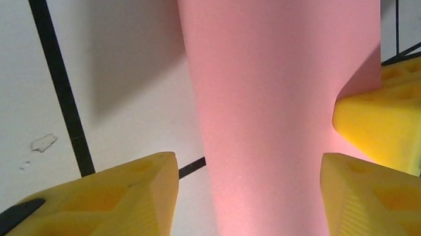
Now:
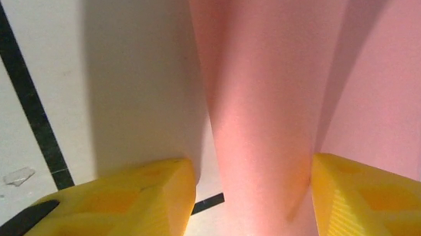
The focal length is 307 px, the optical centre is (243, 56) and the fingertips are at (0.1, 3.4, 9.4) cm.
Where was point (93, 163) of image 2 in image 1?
[105, 132]
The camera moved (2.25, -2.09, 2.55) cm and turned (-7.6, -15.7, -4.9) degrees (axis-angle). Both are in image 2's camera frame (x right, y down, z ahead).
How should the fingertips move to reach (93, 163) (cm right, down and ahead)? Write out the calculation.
Match in image 1: (105, 132)
Lens distortion: small
Without the rotation = (105, 132) rotated by (7.6, 15.7, 4.9) degrees = (195, 78)
Shift in x = 195 − 93 = 102 px
Pixels from centre = 195 − 243 = -48 px
Depth = (focal length × move right − pixels from centre × move ahead) / shift = (307 × 2.25 − (-48) × 2.55) / 102 = (690.75 − (-122.4)) / 102 = 813.15 / 102 = 8.0 cm
Right of the camera = (x − centre x) × depth / focal length = (93 − 243) × 8.0 / 307 = -3.9 cm
Down from the camera = (y − centre y) × depth / focal length = (163 − 56) × 8.0 / 307 = 2.8 cm
From the fingertips = (right, down, depth) − fingertips = (-3.9, 2.8, 8.0) − (0.1, 3.4, 9.4) = (-4.0, -0.6, -1.4) cm
Between the fingers? maybe
